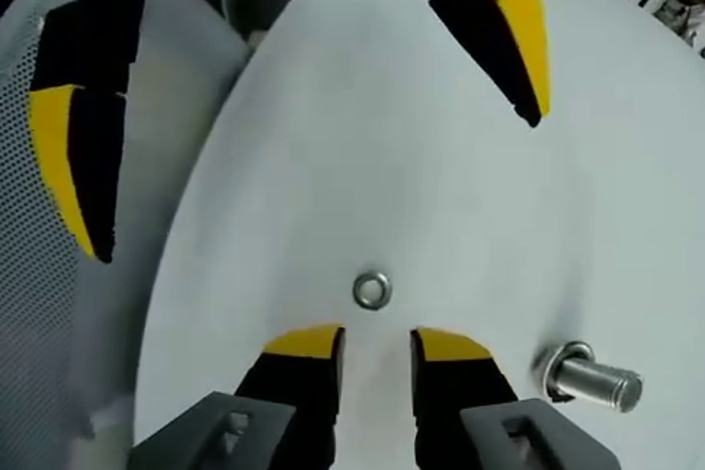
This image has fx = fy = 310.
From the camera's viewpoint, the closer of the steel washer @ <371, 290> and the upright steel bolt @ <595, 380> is the upright steel bolt.
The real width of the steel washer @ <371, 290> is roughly 2.0 centimeters.
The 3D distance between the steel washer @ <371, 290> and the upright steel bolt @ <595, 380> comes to 12.1 centimeters.
